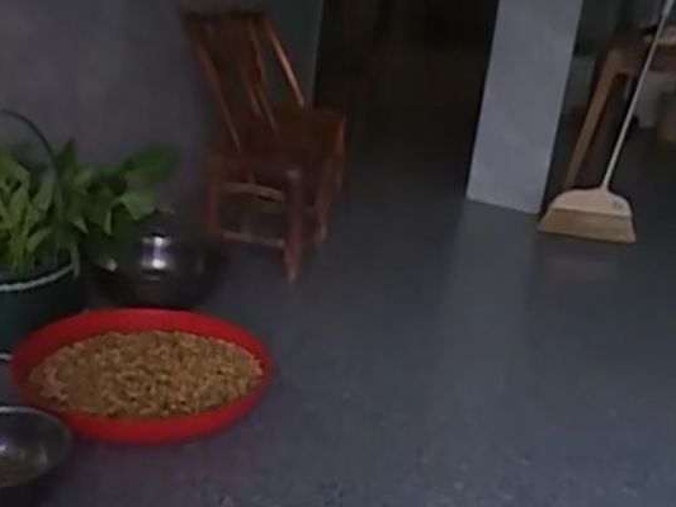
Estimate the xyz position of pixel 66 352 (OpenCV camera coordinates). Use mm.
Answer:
(-479, 176, 1490)

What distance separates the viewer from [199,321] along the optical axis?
156.9 cm

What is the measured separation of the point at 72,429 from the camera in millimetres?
1262

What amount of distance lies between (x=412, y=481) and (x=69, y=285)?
0.663 m

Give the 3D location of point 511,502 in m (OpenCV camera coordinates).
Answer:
(0.258, 0.371, 1.283)

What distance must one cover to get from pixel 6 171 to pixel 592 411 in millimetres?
1133

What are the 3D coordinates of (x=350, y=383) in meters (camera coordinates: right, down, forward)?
(0.022, 0.230, 1.514)

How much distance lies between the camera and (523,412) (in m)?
1.583

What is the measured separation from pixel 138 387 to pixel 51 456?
0.240 metres

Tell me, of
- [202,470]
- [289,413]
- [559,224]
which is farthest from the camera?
[559,224]

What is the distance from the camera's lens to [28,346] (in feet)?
4.953

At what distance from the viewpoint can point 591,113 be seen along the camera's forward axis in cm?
269.6

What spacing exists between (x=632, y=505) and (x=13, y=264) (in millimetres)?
1079

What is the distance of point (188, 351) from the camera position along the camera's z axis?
1.531 m

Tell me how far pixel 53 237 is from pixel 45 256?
3.6 centimetres

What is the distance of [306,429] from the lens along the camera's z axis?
4.872 ft

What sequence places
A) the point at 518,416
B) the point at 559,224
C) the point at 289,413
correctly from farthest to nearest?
the point at 559,224 > the point at 518,416 > the point at 289,413

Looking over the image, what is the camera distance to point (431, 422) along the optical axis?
153.9 centimetres

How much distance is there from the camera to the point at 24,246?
57.15 inches

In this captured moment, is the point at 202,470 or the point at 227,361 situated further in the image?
the point at 227,361

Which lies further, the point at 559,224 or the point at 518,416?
the point at 559,224

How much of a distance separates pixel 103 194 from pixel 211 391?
392mm
